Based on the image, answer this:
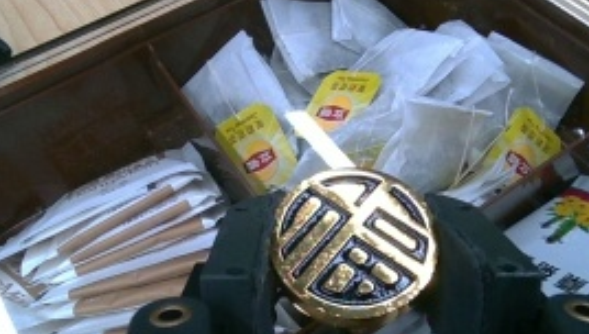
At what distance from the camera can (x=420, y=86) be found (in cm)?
16.8

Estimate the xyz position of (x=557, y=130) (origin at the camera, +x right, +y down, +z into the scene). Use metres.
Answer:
(0.099, -0.014, 0.178)

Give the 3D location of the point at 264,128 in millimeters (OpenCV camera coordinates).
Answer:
(-11, -14, 181)

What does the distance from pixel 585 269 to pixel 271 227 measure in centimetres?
10.0

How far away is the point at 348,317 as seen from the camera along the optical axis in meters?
0.08

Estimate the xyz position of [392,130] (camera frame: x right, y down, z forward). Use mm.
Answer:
(33, -12, 159)

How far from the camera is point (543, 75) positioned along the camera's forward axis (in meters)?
0.17

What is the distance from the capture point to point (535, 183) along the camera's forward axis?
0.499 ft

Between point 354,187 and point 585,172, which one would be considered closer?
point 354,187

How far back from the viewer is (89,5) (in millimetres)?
301

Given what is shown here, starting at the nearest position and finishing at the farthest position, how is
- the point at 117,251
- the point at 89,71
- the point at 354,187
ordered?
the point at 354,187 < the point at 117,251 < the point at 89,71

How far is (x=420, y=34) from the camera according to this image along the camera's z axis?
18.3cm

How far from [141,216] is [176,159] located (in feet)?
0.10

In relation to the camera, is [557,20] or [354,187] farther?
[557,20]

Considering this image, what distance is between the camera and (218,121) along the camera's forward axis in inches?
7.50

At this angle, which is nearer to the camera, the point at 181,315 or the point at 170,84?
the point at 181,315

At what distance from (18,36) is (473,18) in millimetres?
255

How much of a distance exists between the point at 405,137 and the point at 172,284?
88mm

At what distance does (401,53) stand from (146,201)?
107 millimetres

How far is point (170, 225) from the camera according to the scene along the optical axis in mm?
160

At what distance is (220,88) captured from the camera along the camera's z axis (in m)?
0.19

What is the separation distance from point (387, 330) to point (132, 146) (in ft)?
0.43

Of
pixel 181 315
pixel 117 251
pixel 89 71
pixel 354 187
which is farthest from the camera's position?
pixel 89 71
